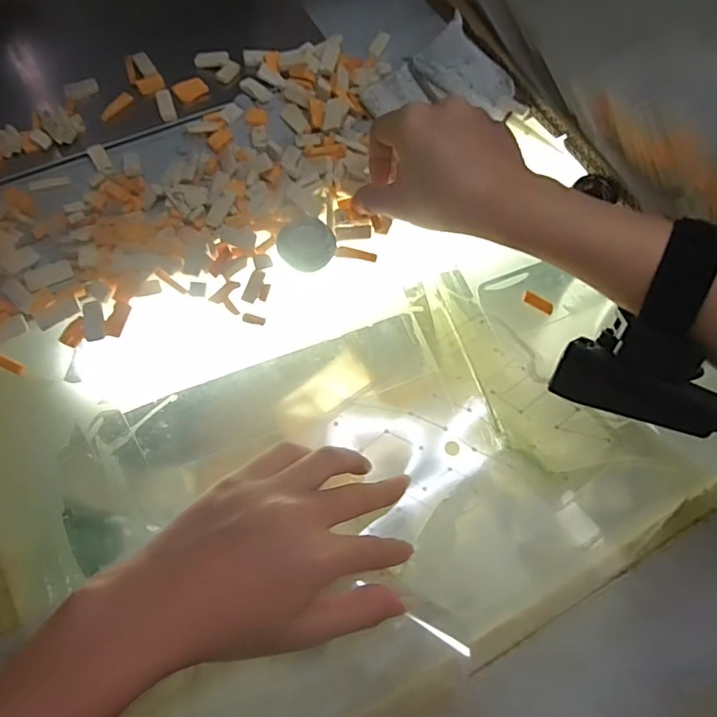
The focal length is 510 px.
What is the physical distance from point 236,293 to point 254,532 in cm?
16.8

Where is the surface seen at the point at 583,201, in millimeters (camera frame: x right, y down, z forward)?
(114, -79, 283)

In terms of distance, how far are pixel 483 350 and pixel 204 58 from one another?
0.309 metres

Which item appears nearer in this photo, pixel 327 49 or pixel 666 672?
pixel 666 672

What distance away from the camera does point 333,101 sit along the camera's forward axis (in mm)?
394

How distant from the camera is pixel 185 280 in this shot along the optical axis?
0.322m

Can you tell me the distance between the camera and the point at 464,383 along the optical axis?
1.068 feet

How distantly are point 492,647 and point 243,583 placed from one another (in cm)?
14.0

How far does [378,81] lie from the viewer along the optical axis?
0.412 metres

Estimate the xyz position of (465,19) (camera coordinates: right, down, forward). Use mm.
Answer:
(83, -270, 447)

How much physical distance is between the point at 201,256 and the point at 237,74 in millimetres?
170

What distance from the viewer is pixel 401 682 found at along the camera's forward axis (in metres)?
0.239

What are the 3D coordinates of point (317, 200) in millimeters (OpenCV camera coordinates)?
(-30, -106, 358)

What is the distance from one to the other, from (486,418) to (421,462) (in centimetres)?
5.0

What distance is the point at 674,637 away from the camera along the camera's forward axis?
27.3 cm

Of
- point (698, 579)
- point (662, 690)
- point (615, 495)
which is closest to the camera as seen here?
point (662, 690)

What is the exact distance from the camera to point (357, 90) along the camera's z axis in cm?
40.7

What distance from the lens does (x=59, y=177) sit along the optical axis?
0.348 metres

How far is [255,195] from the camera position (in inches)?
13.75

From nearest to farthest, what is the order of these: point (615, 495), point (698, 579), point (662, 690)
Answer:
1. point (662, 690)
2. point (698, 579)
3. point (615, 495)

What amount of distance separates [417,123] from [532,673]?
293mm

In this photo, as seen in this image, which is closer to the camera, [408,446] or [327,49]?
[408,446]

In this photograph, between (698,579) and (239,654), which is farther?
(698,579)
